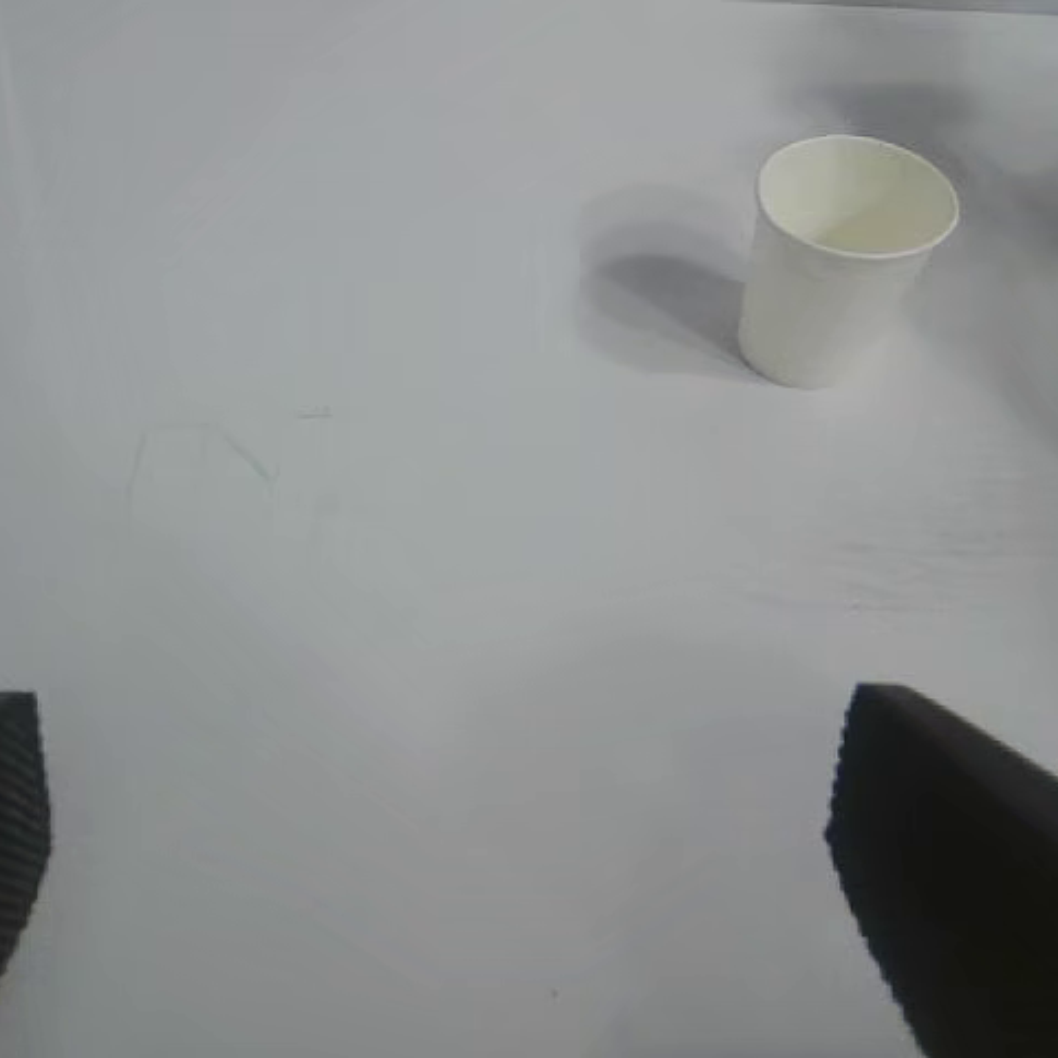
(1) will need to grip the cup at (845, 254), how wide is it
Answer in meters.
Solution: 0.069 m
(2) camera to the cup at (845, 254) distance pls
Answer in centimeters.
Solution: 41.9 cm
